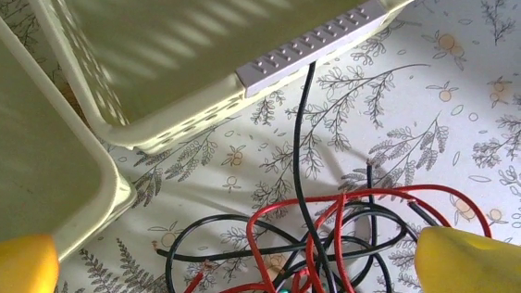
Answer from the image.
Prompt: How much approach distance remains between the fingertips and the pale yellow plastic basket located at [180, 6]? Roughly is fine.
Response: Around 20 centimetres

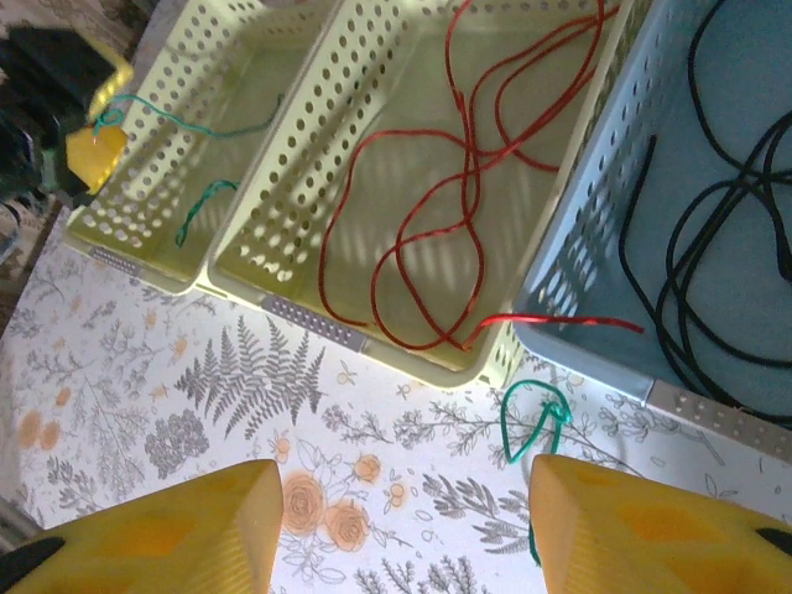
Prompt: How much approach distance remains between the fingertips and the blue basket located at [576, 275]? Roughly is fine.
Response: Around 17 centimetres

